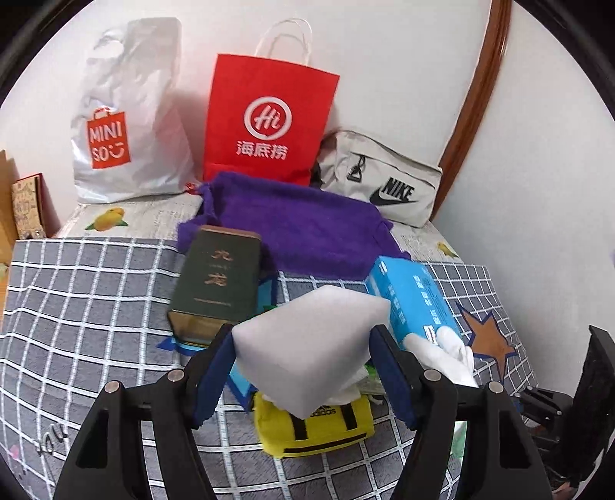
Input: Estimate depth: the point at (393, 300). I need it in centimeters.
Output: approx. 27.1cm
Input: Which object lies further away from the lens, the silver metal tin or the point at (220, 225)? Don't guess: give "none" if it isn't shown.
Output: none
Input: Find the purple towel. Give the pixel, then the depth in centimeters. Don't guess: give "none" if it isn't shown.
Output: (304, 227), 40.8cm
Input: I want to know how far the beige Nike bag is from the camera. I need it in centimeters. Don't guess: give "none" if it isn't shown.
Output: approx. 47.8cm
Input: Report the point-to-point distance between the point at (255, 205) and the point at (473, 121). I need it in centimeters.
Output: approx. 74.2cm
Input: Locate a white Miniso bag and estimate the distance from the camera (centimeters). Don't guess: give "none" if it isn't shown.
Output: (123, 127), 22.5cm
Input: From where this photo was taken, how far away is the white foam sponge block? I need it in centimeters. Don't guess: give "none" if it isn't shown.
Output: approx. 9.9cm
